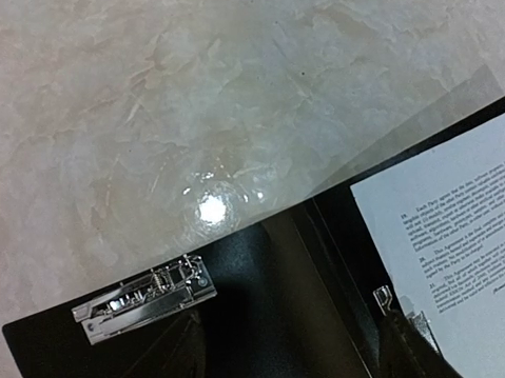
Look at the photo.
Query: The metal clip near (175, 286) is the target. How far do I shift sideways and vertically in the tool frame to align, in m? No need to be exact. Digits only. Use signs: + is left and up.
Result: (+0.07, -0.08)
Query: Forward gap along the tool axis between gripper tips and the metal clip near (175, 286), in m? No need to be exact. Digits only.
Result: 0.09
